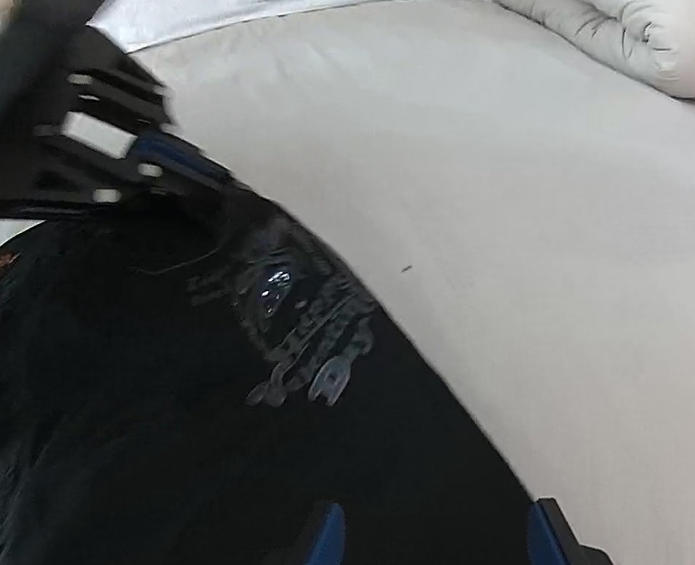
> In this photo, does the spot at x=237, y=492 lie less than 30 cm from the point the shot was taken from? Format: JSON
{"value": true}
